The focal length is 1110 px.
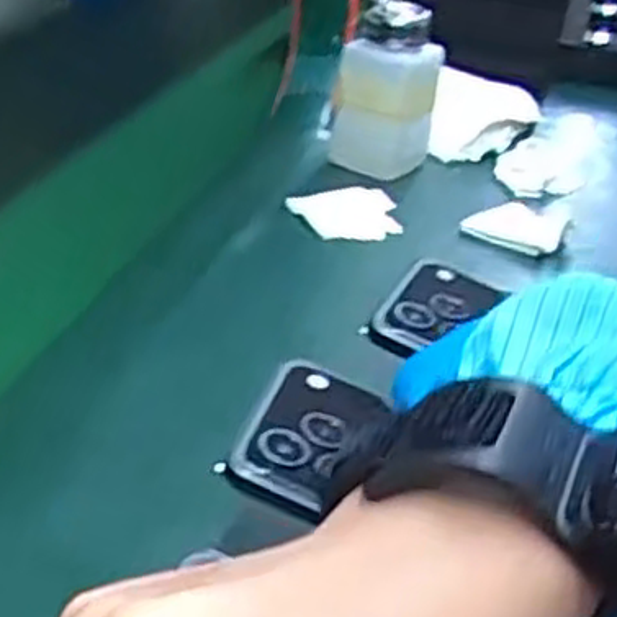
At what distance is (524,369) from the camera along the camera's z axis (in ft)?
0.92

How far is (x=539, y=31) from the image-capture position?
0.92m

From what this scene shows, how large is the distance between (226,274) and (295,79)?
0.818 feet

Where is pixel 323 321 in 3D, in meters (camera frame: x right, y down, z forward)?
(0.008, 0.007, 0.584)

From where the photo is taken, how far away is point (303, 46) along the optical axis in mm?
800

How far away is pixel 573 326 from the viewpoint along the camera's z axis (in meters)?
0.29

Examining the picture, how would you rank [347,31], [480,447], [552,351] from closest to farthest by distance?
[480,447]
[552,351]
[347,31]

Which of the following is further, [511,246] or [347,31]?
[347,31]

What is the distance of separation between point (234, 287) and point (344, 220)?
0.09m

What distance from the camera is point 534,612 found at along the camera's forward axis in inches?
8.12

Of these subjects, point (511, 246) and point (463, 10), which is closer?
point (511, 246)

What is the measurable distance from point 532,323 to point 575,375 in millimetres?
28

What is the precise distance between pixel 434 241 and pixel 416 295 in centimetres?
16.5

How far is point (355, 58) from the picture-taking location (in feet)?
2.24

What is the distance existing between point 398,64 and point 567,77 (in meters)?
0.26

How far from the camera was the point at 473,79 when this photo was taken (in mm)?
824

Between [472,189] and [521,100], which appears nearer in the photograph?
[472,189]

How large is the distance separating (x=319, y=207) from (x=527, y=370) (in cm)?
39.5

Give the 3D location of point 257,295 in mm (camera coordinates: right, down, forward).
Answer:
(-27, -7, 591)

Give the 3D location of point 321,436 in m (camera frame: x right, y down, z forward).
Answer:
(0.005, 0.044, 0.383)

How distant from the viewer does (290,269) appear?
0.61m

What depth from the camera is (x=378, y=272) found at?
619mm

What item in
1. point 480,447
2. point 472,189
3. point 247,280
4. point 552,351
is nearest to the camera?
point 480,447
